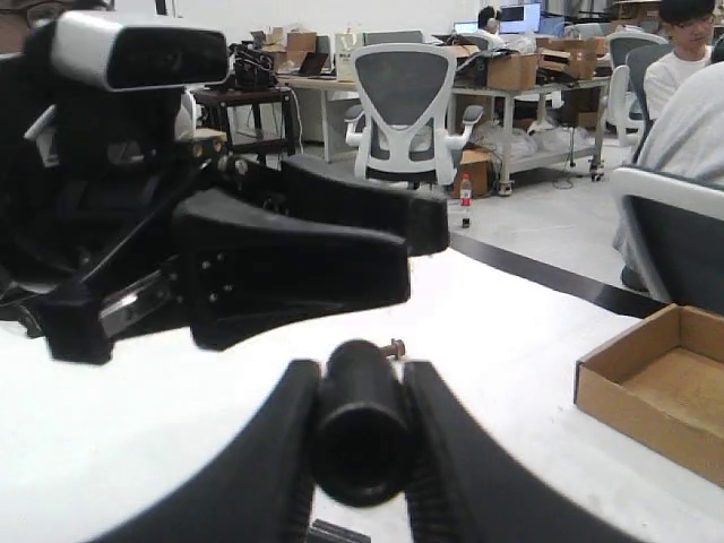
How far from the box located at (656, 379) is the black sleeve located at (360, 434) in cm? It's about 45.6 cm.
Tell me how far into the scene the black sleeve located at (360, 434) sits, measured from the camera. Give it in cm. Looks like 9.3 cm.
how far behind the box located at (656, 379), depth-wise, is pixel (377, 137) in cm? It's 229.3 cm deeper.
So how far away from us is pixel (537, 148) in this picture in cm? The depth is 377.7 cm.
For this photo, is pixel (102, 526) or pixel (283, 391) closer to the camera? Pixel (283, 391) is closer.
